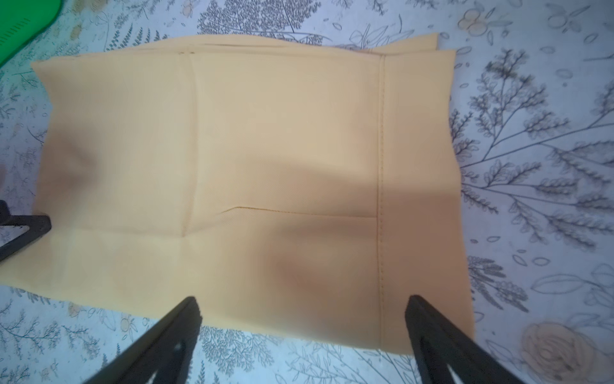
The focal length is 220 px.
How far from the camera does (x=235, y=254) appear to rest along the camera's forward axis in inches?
5.59

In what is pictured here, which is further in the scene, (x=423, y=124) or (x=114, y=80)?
(x=114, y=80)

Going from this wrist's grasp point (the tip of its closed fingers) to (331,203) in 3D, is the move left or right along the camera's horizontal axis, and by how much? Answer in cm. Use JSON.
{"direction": "right", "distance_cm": 1.8}

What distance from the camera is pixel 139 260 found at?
163mm

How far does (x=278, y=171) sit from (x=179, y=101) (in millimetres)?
104

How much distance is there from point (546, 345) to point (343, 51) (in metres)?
0.19

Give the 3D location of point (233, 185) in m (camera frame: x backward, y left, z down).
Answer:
(-0.146, 0.047, -0.001)

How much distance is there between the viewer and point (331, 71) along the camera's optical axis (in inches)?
5.51

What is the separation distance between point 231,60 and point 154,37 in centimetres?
12.7

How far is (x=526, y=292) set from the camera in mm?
110

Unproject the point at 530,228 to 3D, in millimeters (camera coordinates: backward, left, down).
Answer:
(-113, -119, 20)

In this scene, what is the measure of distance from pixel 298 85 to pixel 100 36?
279mm

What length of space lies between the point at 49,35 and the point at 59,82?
0.497 ft

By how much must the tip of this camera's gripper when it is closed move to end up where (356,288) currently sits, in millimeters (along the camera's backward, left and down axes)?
(-28, -31, 3)

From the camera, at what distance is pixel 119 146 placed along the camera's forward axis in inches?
7.37

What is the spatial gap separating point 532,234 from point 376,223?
0.08 meters

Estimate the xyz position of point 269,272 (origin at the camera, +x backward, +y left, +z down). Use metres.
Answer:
(-0.136, 0.021, 0.050)

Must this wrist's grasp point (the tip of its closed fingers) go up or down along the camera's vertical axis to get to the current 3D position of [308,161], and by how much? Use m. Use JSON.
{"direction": "up", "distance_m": 0.065}

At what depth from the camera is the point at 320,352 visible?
0.450ft

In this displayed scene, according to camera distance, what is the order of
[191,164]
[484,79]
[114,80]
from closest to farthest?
[484,79] → [191,164] → [114,80]

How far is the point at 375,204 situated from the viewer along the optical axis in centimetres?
12.5

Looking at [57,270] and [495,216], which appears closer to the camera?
[495,216]

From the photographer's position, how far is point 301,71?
0.481 ft

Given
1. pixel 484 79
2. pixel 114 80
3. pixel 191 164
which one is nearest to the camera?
pixel 484 79

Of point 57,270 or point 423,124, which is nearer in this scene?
point 423,124

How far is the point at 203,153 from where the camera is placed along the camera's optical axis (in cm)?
15.7

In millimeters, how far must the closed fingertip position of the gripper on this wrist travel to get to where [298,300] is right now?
37
